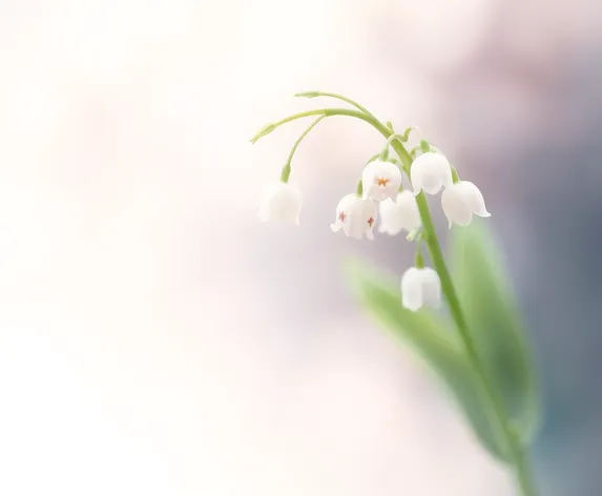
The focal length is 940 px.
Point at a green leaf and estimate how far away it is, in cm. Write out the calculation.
Position in the image: (495, 323)
Endpoints: (463, 228), (531, 440)
Span in pixels = sqrt((531 - 463)^2 + (440 - 228)^2) = 223 px
Actual span: about 4.4 cm
Depth = focal length * actual span / span in pixels = 940 * 4.4 / 223 = 18.5 cm
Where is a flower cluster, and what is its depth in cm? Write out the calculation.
Position in the image: (390, 208)
Endpoints: (266, 189), (489, 214)
Span in pixels = sqrt((489 - 266)^2 + (214 - 189)^2) = 224 px
Actual span: about 3.4 cm
Depth = focal length * actual span / span in pixels = 940 * 3.4 / 224 = 14.3 cm
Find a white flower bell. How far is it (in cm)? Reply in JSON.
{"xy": [462, 203], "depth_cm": 13.8}
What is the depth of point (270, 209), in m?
0.146
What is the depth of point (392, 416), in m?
0.230
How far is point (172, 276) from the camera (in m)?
0.227
